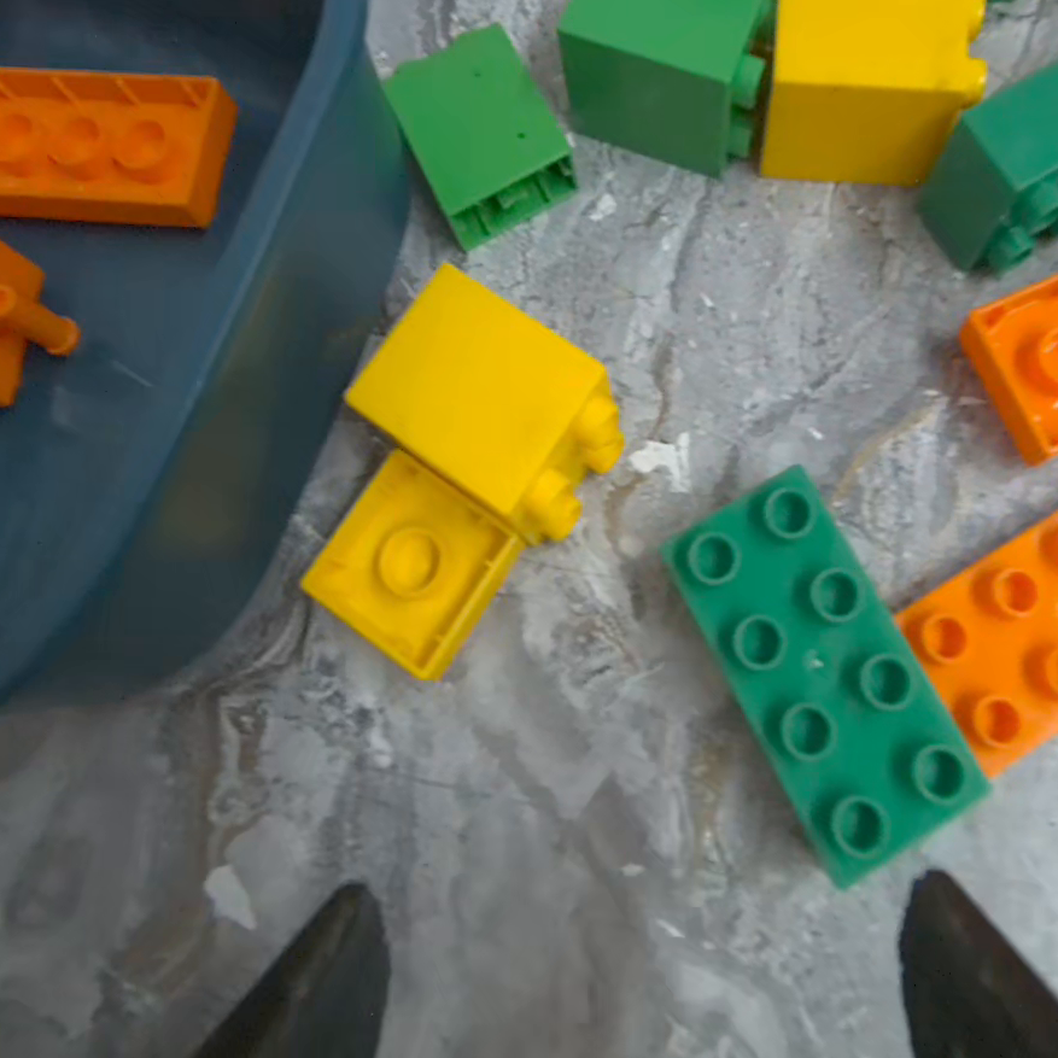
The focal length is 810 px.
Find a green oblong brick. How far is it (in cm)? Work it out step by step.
Location: (823, 671)
Edge pixels: (745, 720), (899, 631)
Apparent span = √((899 − 745)² + (720 − 631)²) = 178 px
True span ≈ 3.2 cm
Distance from the camera = focal length × true span / apparent span = 810 × 3.2 / 178 = 14.6 cm
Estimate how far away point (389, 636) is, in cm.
16.1
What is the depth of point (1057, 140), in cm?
15.8
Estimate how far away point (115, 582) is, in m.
0.114
